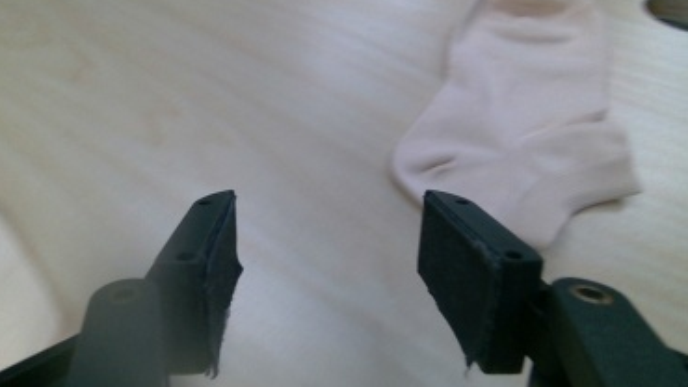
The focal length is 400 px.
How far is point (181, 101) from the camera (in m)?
0.221
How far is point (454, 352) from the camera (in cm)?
13.6
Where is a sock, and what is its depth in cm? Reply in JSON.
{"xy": [514, 144], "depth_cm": 19.1}
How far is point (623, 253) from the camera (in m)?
0.155
